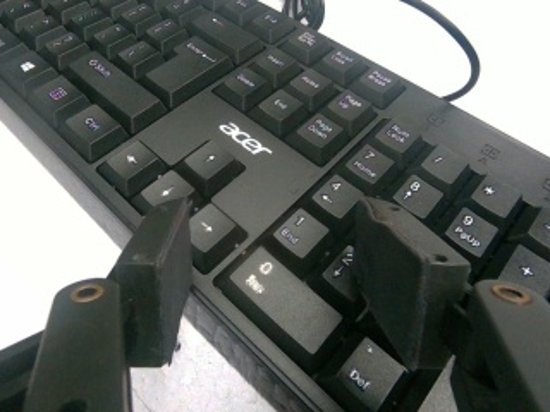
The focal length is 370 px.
Check whether the distance from the camera to the point at [52, 278] exceeds 0.08 meters.
Yes.

distance from camera to the point at [274, 102] (m)?
0.146 meters.

does the point at [165, 189] sit further than 0.15 meters away from the lens
No.

Give me the range from the camera to the point at [213, 28]. Give it in m.
0.169 meters.

Measure the straight-line distance from the point at [213, 28] to the point at [549, 43]. Give it in m.
0.199 meters.

From the camera's point of view, is the point at [425, 210] or the point at [549, 43] farther away?
The point at [549, 43].

Say how far the point at [36, 175] is from the point at [52, 278]. Give it in m.
0.047 meters.

Is the point at [36, 175] more distant from the camera than 0.07 meters?
Yes.

